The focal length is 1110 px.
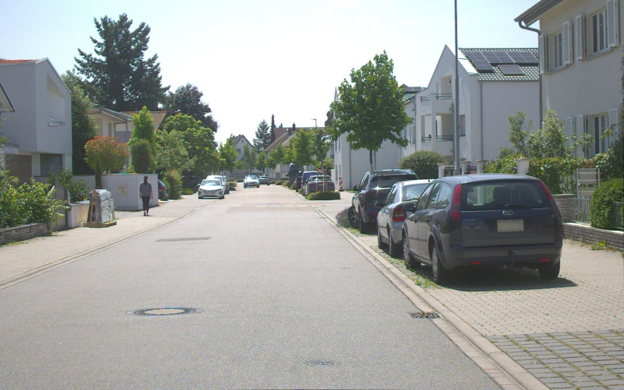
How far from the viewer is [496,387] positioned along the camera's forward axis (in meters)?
8.44

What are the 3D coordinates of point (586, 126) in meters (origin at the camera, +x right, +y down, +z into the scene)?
(8.31, -1.91, 33.47)

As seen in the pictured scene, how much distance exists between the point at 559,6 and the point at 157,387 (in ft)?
90.7

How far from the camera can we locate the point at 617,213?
815 inches

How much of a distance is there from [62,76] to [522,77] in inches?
1246

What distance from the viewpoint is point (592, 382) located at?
8465 millimetres

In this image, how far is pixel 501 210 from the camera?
1650cm

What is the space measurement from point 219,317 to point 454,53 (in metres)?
66.5

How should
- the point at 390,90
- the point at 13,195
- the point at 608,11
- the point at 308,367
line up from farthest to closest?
the point at 390,90 → the point at 608,11 → the point at 13,195 → the point at 308,367

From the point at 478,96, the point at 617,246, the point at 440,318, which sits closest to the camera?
the point at 440,318

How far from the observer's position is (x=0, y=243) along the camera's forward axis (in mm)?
25126

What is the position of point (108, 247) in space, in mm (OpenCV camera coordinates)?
(-4889, 1372, 27062)

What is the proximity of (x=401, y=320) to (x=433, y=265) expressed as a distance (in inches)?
162

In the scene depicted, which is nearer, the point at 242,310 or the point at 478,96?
the point at 242,310

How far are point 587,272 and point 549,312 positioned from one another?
4983 mm

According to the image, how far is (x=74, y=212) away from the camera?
34615 millimetres

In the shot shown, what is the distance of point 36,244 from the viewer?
88.0 feet

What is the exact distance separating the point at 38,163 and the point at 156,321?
4179cm

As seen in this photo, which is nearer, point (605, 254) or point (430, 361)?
point (430, 361)

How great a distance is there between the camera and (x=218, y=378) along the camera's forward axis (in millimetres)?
8925

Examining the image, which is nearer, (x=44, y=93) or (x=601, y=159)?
(x=601, y=159)

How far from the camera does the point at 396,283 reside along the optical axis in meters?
16.9

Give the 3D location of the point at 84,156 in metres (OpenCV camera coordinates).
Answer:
(-12.30, -1.88, 60.64)
